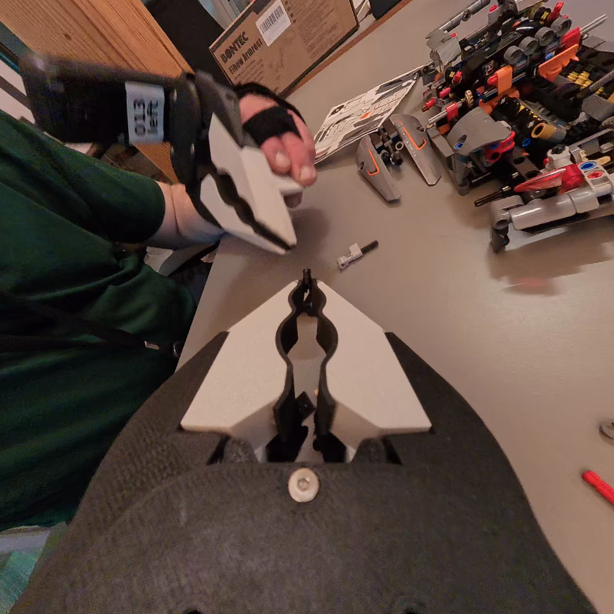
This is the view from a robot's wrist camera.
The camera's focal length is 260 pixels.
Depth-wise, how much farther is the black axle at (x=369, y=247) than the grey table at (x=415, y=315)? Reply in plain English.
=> Roughly 48 millimetres.
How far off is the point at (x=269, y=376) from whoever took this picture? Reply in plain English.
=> Around 77 millimetres.
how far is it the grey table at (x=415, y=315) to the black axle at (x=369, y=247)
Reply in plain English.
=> Straight line: 78 millimetres.
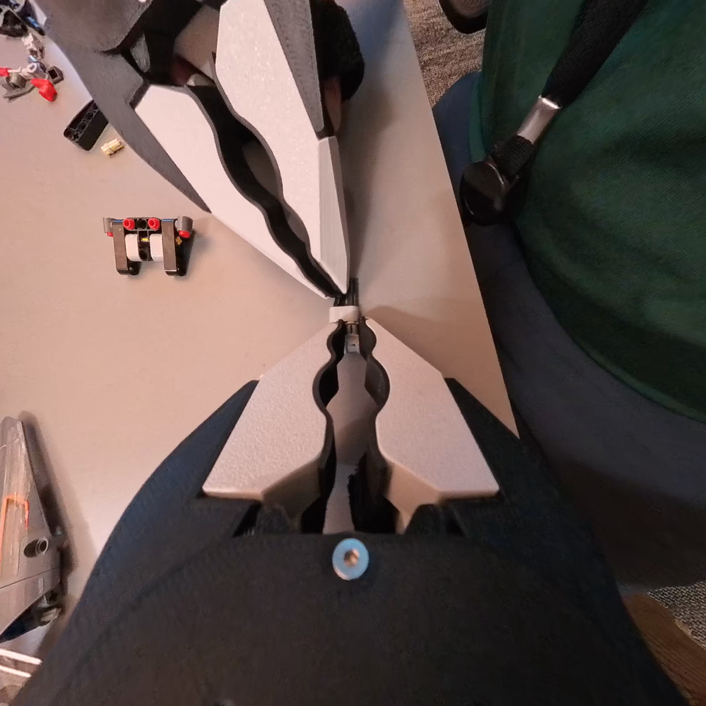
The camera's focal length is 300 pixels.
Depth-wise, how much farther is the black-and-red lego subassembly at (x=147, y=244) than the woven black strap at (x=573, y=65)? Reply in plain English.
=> Roughly 85 millimetres.
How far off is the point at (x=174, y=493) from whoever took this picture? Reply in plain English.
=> Around 63 millimetres.
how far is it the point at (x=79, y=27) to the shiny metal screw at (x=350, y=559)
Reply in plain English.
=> Straight line: 175 millimetres.
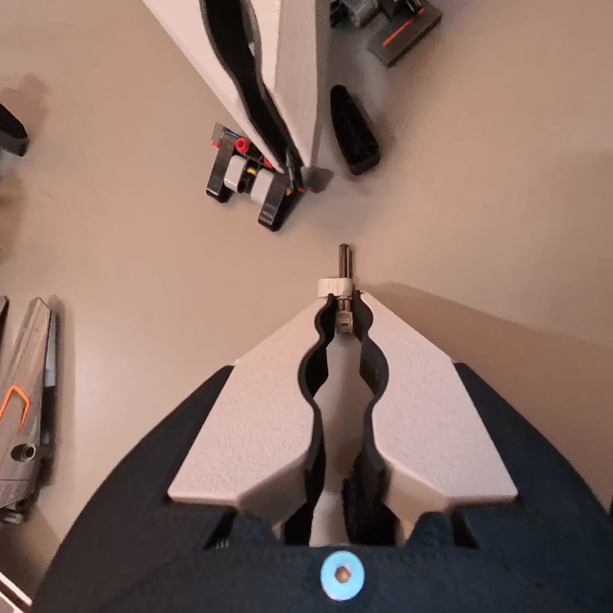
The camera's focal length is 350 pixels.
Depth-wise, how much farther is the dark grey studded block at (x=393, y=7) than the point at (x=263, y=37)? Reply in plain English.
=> Roughly 62 millimetres.
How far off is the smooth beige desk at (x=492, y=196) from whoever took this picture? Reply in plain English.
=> Around 143 millimetres.
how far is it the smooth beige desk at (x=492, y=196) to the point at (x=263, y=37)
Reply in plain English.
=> Straight line: 102 millimetres.
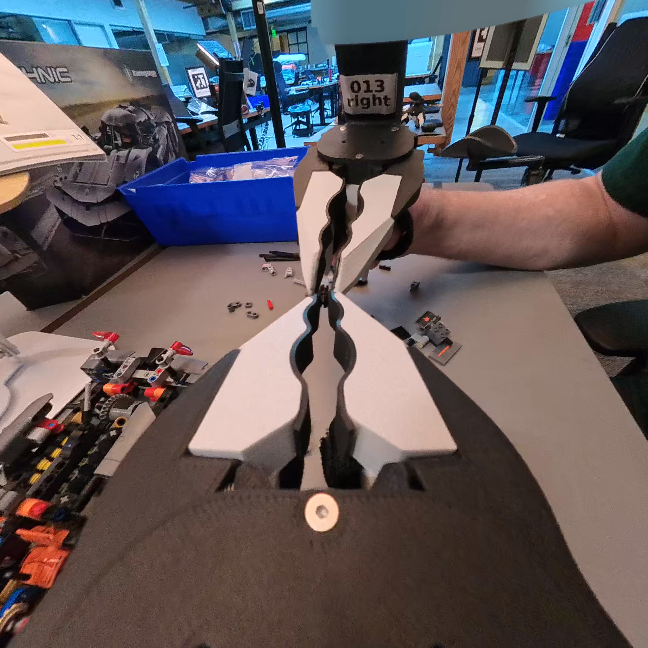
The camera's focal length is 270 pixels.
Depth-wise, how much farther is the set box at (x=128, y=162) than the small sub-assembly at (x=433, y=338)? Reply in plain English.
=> Roughly 185 millimetres.
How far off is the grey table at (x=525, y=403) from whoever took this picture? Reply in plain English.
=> Around 215 millimetres.
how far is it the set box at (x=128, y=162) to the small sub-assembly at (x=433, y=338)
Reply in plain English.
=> Straight line: 542 millimetres.
